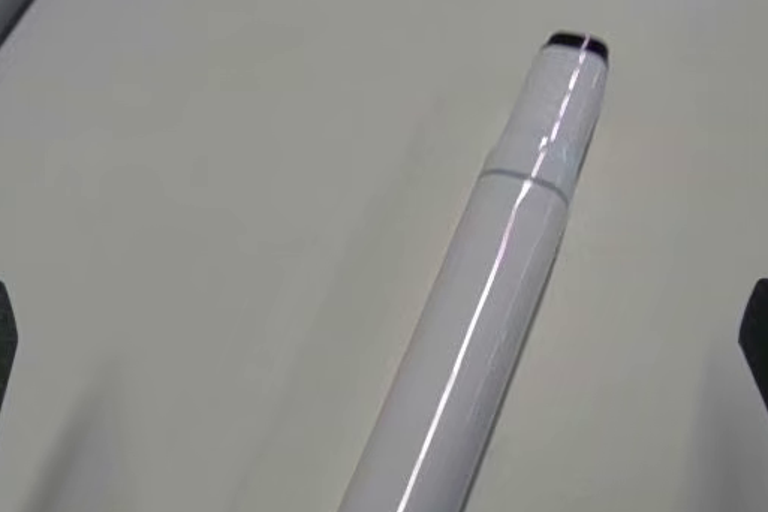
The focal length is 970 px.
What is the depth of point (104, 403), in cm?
16.9
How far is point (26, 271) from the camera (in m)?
0.184
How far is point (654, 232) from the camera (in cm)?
17.6
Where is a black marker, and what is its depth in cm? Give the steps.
Location: (439, 431)
Opposite edges: (370, 437), (474, 477)
Size in pixels = sqrt((474 - 370)^2 + (477 - 437)^2) = 111 px
True size ≈ 1.8 cm
Distance from the camera = focal length * true size / size in pixels = 970 * 1.8 / 111 = 15.7 cm
